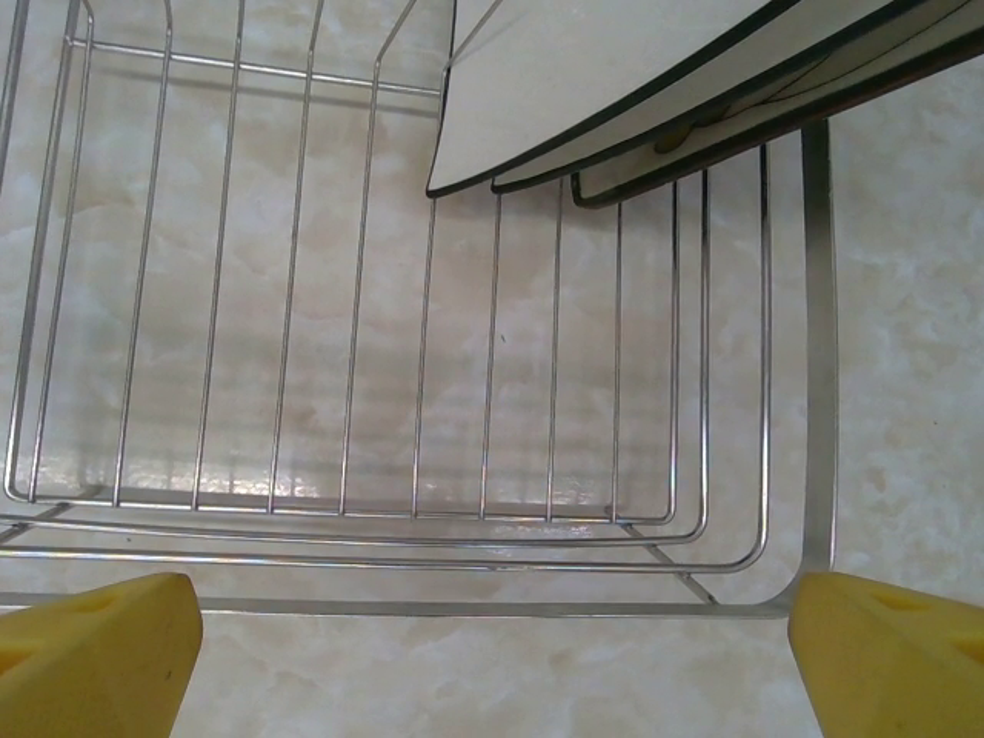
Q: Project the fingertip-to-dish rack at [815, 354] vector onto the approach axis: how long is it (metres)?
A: 0.121
